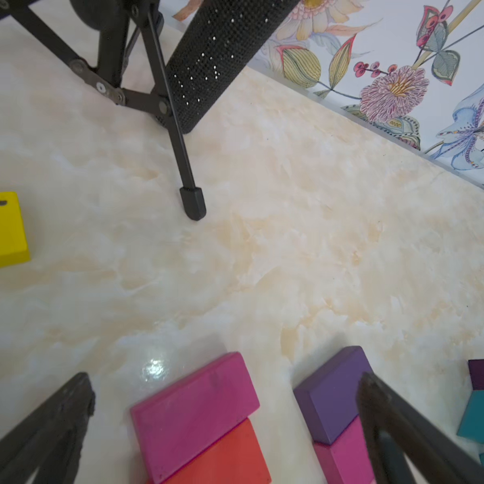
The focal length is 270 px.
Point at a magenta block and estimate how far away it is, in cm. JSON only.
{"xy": [182, 419], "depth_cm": 12.8}
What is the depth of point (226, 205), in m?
0.205
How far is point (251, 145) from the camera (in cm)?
24.3
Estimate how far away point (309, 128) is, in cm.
29.8
